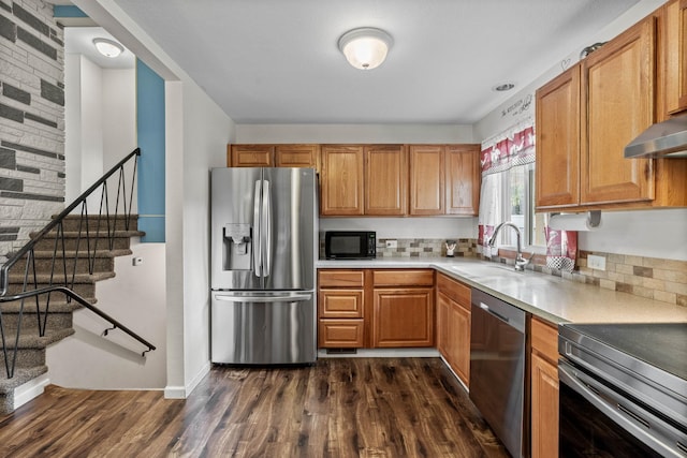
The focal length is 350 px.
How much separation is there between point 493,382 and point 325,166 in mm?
2513

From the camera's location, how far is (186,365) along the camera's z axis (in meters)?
2.69

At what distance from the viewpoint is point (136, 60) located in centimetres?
323

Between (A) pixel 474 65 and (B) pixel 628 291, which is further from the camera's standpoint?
(A) pixel 474 65

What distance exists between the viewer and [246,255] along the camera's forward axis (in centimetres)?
316

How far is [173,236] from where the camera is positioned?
2.65 m

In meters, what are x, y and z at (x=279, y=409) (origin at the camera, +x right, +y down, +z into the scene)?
(-0.45, 1.26, 2.48)

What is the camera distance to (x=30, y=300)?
2680 mm

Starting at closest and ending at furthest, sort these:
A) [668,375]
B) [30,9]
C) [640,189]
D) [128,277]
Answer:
[668,375]
[640,189]
[30,9]
[128,277]

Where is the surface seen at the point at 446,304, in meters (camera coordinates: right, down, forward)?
(0.89, 0.65, 3.07)

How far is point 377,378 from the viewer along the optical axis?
9.80 feet

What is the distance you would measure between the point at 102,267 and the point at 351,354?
2.31m

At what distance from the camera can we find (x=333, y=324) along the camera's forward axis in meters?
3.40

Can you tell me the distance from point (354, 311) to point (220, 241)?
1399 millimetres

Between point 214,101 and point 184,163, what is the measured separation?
0.95m

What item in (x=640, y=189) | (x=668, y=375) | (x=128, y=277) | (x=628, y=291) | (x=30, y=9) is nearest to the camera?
(x=668, y=375)

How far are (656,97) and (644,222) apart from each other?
74 cm

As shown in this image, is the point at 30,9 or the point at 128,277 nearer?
the point at 30,9

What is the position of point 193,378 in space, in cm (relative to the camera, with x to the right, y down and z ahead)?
(-119, 119, 282)

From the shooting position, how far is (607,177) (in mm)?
1634

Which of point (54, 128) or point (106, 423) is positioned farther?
point (54, 128)

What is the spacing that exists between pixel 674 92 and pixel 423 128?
286 centimetres

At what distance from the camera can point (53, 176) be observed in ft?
10.3
